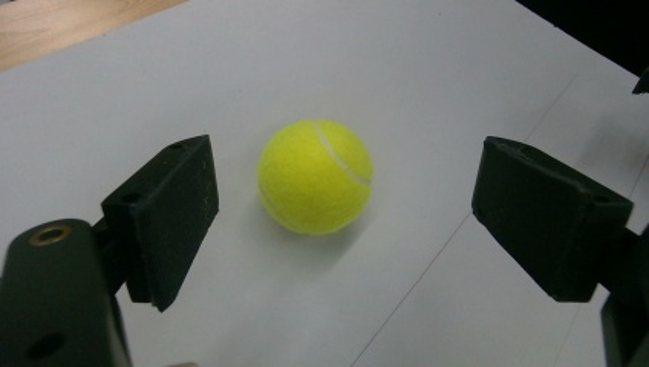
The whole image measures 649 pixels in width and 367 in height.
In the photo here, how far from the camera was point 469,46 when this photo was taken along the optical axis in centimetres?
34.1

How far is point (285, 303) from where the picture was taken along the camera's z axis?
7.47 inches

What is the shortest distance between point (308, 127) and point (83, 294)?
138 mm

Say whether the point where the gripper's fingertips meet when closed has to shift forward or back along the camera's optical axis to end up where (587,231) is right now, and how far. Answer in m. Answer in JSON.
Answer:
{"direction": "back", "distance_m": 0.038}

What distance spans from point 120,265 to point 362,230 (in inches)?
6.52

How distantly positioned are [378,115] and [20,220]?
24.4cm

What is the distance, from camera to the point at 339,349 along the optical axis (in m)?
0.184

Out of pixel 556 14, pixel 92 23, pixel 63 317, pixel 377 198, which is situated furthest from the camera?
pixel 556 14

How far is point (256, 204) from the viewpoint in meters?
0.216

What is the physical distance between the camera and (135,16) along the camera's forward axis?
1.019 ft

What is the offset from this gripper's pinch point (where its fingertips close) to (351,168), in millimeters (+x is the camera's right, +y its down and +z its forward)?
(9, -3, 65)

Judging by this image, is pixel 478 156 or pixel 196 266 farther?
pixel 478 156

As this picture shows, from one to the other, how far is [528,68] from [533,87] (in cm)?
3.0

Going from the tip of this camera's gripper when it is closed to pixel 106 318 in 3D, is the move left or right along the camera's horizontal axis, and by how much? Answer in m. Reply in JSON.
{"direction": "left", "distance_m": 0.038}

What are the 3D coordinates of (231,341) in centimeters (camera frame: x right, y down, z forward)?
(-4.9, 8.4, 17.6)

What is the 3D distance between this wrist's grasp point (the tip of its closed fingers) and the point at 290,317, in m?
0.115

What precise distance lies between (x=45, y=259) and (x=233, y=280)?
0.137 metres

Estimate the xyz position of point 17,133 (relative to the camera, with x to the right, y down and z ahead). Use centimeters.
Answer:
(-19.6, -3.2, 21.1)

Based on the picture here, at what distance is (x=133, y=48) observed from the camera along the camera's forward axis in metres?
0.260

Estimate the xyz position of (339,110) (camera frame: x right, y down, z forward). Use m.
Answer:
(0.012, -0.058, 0.266)

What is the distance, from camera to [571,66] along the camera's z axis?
358 mm

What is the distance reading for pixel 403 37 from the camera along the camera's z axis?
32.7 cm

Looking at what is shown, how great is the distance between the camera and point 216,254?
7.70 inches

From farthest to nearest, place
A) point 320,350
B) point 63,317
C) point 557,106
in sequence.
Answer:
point 557,106 → point 320,350 → point 63,317

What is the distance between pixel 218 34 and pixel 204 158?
0.229m

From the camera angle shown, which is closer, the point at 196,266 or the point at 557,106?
the point at 196,266

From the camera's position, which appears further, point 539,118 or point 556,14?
point 556,14
